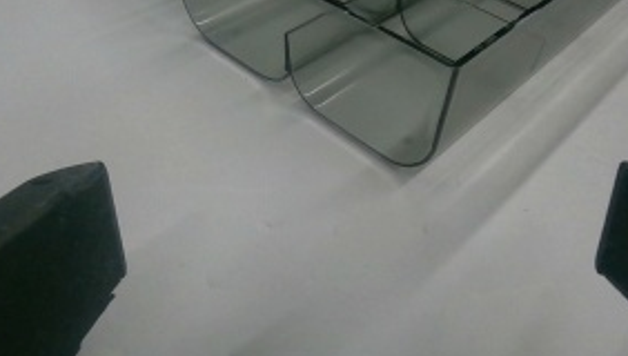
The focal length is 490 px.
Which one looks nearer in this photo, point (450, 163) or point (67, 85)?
point (450, 163)

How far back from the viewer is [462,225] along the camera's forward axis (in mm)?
144

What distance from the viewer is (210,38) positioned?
0.200 meters

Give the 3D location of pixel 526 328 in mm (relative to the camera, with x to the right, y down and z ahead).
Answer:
(56, 40, 122)

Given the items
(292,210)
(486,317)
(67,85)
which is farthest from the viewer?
(67,85)

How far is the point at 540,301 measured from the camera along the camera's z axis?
127 mm

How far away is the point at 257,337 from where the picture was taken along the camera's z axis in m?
0.120

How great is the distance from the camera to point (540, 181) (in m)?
0.157

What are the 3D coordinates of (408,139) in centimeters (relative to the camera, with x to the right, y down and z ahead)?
(2.9, -1.2, 14.8)

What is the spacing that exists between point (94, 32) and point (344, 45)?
11.6 cm

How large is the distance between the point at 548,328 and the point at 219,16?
6.02 inches

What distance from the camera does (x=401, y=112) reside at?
0.142 meters

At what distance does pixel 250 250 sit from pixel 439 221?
57mm

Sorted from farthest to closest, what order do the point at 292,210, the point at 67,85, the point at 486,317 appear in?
the point at 67,85
the point at 292,210
the point at 486,317

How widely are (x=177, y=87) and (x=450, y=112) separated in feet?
0.332

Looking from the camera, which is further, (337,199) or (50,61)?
(50,61)

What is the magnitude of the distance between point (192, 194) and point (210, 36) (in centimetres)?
8.0

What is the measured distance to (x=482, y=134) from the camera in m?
0.171

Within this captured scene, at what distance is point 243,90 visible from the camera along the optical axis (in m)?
0.183

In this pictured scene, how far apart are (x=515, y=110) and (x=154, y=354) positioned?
14.8cm

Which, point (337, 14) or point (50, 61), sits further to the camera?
point (50, 61)

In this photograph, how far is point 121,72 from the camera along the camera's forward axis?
188mm

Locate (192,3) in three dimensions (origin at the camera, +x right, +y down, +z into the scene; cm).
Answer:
(-4.7, -6.8, 19.5)
